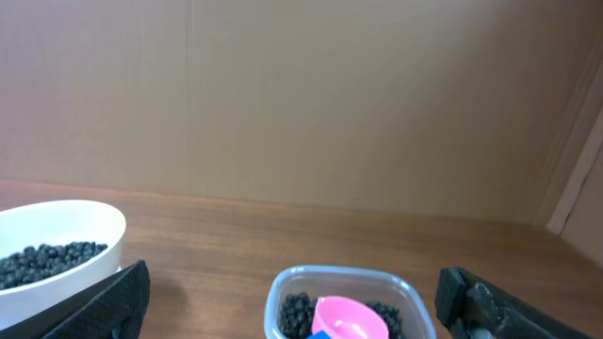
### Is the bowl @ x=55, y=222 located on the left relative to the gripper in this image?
yes

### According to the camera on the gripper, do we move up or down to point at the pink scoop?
Down, toward the pink scoop.

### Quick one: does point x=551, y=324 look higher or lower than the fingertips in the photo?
Point x=551, y=324 is lower in the photo.

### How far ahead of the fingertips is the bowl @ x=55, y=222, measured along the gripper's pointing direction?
0.250m ahead.

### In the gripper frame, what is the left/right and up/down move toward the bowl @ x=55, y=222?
Move 0.313m to the left and 0.152m down.

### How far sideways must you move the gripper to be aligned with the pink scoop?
Something like 0.050m to the right.

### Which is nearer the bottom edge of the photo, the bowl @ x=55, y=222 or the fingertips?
The fingertips are nearer the bottom of the photo than the bowl @ x=55, y=222.

